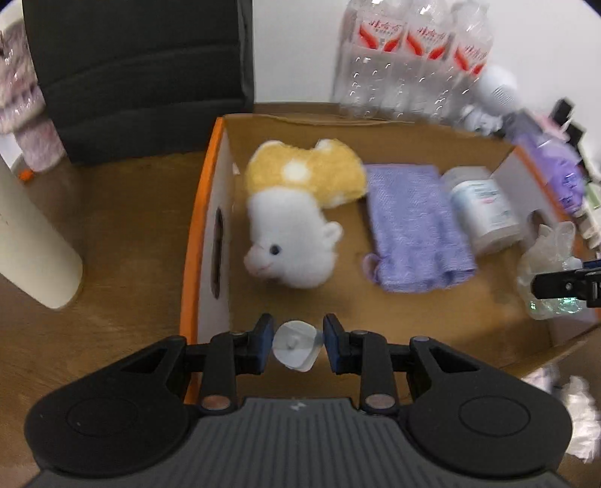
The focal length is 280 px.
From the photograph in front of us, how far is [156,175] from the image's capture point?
0.886 feet

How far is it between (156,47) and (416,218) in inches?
11.17

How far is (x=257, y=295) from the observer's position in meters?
0.20

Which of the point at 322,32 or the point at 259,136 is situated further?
the point at 322,32

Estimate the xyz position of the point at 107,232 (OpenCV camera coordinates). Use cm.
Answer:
(-18.9, -1.9, 22.9)

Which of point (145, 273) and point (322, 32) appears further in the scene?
point (322, 32)

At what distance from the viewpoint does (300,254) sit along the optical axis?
17.8 cm

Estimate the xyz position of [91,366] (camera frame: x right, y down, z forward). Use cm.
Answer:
(-16.6, 9.1, 16.4)

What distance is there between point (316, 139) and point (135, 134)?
0.675 ft

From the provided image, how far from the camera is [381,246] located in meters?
0.21

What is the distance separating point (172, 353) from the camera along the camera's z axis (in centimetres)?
8.2

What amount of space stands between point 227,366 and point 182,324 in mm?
56

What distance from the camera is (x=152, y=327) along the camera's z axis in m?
0.19

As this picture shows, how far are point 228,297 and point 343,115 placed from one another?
0.956ft

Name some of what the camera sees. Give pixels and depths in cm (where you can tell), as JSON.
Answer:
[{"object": "purple cloth", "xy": [413, 229], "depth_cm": 21.2}, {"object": "sheer glittery pouch", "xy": [548, 270]}, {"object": "white labelled container", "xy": [485, 210], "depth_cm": 21.3}, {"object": "white cylinder", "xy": [34, 233]}]

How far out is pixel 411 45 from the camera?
24.3cm

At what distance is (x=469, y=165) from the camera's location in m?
0.27

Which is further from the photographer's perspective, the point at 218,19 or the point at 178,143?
the point at 178,143
